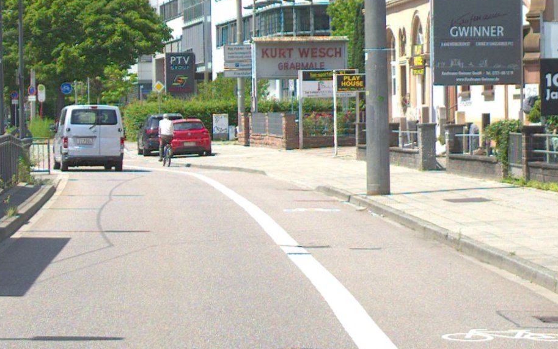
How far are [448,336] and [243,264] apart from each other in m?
6.52

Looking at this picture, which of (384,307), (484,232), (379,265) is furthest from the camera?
(484,232)

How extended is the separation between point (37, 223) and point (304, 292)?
1061 cm

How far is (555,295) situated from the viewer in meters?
17.2

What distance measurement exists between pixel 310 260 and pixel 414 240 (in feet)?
12.0

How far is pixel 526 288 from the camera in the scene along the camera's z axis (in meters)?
17.8

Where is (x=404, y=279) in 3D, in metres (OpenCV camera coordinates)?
(1.12, 0.93, 18.75)

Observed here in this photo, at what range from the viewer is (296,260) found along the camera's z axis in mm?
21062

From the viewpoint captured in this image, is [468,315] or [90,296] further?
[90,296]

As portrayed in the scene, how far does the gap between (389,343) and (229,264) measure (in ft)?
22.4

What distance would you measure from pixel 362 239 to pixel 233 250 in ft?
9.08

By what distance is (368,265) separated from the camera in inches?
806

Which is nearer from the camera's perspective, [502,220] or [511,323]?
[511,323]

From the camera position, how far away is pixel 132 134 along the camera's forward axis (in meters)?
57.0

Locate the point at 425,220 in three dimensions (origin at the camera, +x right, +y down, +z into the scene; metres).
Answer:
(1.98, 0.62, 28.41)

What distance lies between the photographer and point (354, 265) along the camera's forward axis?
20.5 m

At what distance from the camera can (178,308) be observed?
52.3 ft

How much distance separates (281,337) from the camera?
1407 centimetres

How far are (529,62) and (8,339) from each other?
36.9m

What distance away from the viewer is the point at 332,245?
23527mm

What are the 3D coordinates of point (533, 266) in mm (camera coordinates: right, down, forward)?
(2413, 863, 19894)

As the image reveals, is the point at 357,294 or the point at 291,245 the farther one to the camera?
the point at 291,245

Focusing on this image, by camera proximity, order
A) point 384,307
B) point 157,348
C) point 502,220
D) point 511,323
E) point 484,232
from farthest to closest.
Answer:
point 502,220 > point 484,232 > point 384,307 > point 511,323 > point 157,348
